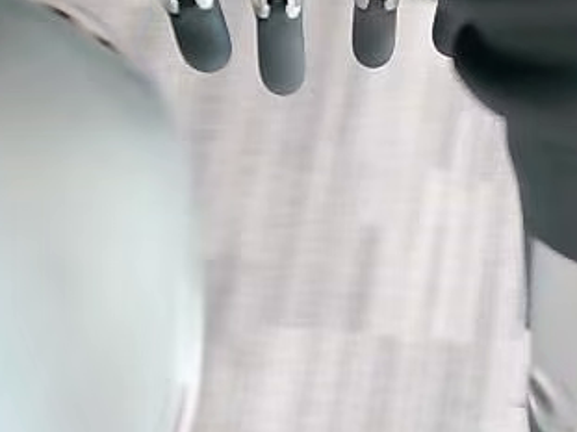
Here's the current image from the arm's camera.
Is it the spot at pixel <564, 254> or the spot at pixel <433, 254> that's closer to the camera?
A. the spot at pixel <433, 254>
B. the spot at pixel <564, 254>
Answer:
B
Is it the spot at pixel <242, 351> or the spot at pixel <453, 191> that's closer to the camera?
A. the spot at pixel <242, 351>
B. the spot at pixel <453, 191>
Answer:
A
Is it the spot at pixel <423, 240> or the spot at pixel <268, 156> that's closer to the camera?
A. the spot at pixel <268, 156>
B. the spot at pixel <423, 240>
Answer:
A
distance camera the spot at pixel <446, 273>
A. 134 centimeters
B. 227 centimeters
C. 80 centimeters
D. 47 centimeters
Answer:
C
